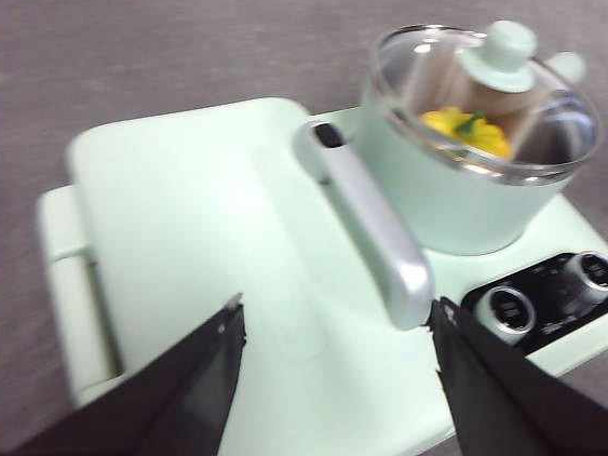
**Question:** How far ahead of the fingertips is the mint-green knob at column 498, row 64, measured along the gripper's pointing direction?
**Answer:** 21.2 cm.

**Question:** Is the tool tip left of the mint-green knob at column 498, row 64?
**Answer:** Yep.

